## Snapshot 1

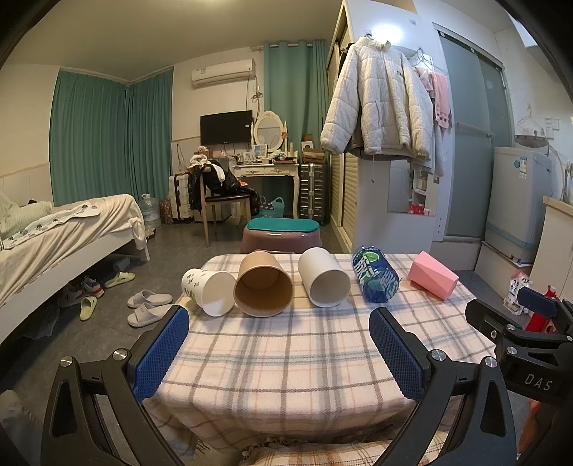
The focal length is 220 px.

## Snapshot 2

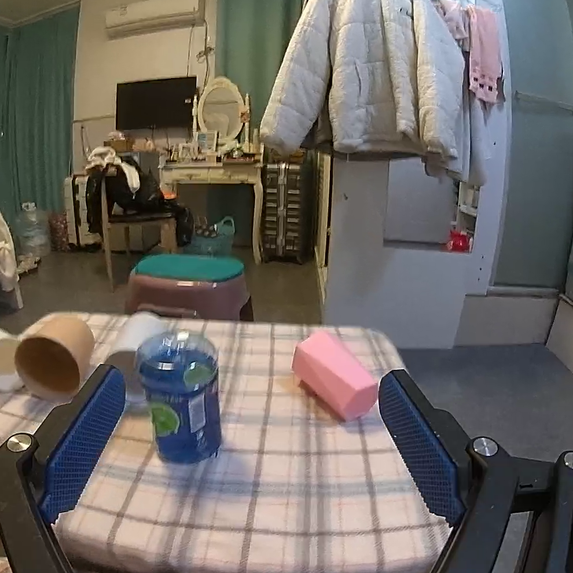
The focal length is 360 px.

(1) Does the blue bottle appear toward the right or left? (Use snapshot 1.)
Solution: right
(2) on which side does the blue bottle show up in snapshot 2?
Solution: left
